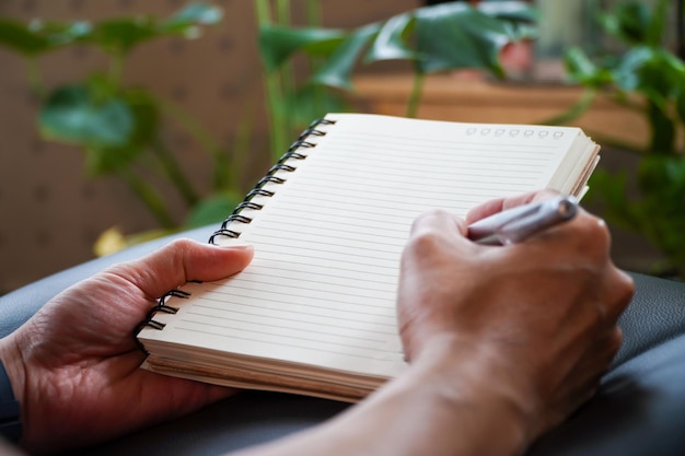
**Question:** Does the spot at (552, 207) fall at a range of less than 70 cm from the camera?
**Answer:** Yep

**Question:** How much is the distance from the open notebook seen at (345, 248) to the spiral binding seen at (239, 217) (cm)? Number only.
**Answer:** 6.0

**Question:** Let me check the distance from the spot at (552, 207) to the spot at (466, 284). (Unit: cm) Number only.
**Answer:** 4.3

